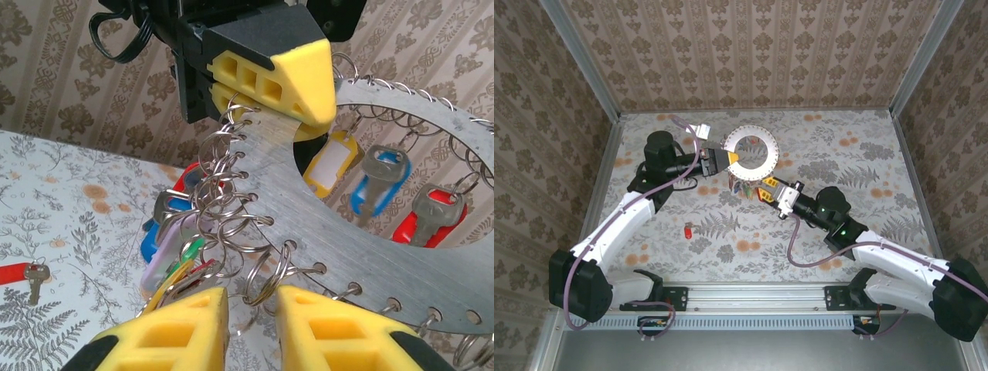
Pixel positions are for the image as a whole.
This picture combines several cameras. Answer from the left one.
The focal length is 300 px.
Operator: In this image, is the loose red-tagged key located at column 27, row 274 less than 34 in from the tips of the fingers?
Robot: Yes.
